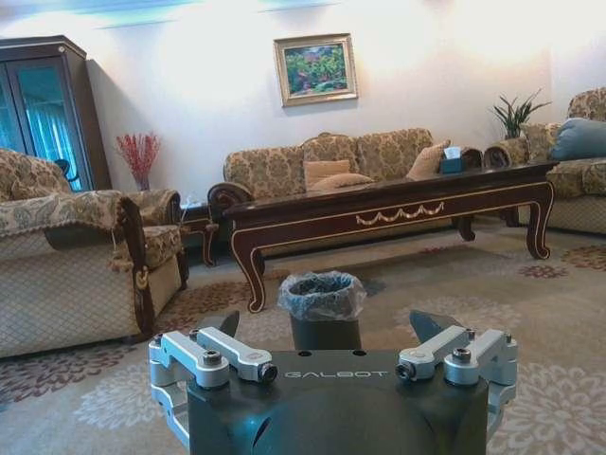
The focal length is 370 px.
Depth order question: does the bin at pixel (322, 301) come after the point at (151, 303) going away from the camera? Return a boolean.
false
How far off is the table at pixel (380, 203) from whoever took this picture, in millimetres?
1827 millimetres
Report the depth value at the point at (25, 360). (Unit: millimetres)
1599 millimetres
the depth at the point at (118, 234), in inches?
59.6 inches
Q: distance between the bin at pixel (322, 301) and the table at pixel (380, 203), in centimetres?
87.4 centimetres
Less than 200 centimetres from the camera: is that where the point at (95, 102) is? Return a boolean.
false
